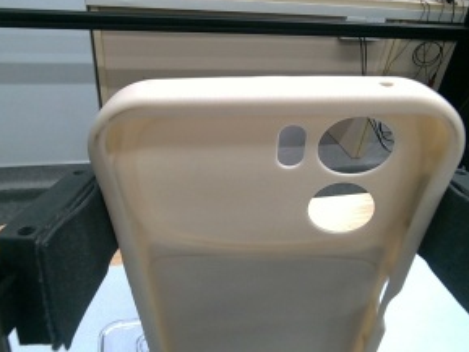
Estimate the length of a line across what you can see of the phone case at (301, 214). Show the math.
Actual span ~ 7.6 cm
Edges: (111, 214), (432, 214)
Span in the image = 432 - 111 = 321 px
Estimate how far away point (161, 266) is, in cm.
9.3
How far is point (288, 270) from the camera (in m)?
0.094
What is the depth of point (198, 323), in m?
0.106
